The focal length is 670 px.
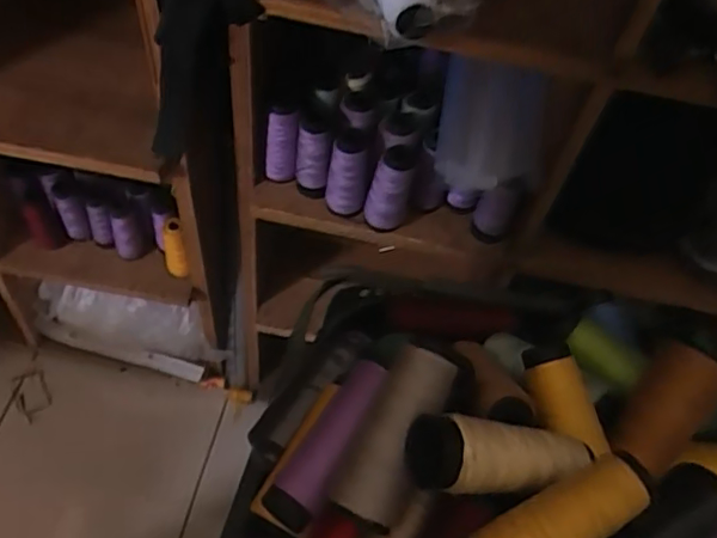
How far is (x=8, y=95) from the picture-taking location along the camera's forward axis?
0.86 m

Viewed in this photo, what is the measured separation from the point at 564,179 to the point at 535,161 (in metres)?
0.04

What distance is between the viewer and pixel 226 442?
133.3cm

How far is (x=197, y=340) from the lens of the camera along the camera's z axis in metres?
1.23

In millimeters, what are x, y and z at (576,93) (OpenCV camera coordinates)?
(196, -158, 601)

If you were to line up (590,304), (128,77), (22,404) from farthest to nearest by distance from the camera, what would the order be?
(22,404)
(128,77)
(590,304)

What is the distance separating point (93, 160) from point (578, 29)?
1.881 ft

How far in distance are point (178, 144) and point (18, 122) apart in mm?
209

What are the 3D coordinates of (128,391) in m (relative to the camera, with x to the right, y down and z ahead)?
(-0.462, 0.246, 1.343)

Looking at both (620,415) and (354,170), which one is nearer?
(620,415)

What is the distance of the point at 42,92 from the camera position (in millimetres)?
868

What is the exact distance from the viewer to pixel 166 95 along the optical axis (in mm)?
752

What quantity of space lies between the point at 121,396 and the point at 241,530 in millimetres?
953

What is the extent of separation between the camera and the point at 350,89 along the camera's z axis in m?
0.78

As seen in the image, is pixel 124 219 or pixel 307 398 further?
pixel 124 219

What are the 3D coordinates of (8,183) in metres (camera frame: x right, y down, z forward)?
(-0.519, -0.127, 0.992)

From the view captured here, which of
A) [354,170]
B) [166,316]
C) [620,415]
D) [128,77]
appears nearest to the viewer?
[620,415]

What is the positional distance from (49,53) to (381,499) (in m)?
0.77

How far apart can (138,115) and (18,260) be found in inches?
14.84

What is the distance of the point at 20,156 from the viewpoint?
2.687ft

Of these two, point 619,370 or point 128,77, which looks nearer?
point 619,370

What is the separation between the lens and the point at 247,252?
94.5 cm

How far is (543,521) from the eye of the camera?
1.125ft
